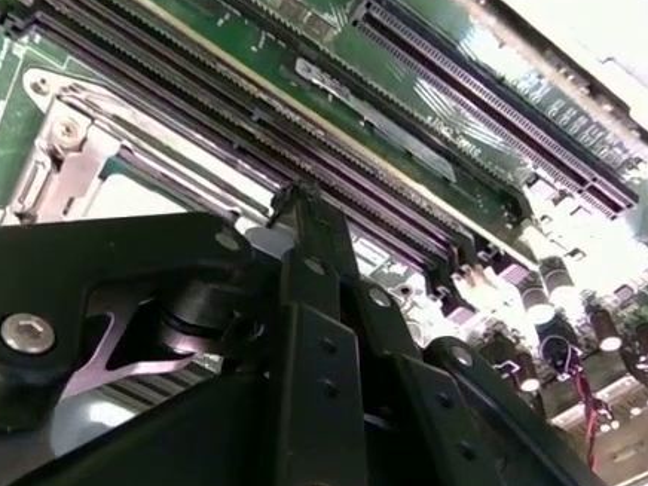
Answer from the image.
- Distance between the surface at [629, 159] and the surface at [364, 179] please
In meters, please.
- 0.07 m.
- The surface at [341, 268] or the surface at [40, 427], farther from camera?
- The surface at [341, 268].
- Give me the depth of the surface at [629, 159]. In meters, please.
- 0.17 m.
- Give me the depth of the surface at [364, 179]. In meters, please.
- 0.17 m.
- what depth is the surface at [259, 231] at
In meters, please.
- 0.13 m.
- Now find how far the surface at [341, 268] is from the surface at [526, 358]. In meters, please.
- 0.11 m.
- what is distance of the surface at [434, 360] to the camera
In meters, please.
- 0.12 m.
- Please report the distance between the lens and the surface at [526, 358]. In meters, please.
- 0.21 m.
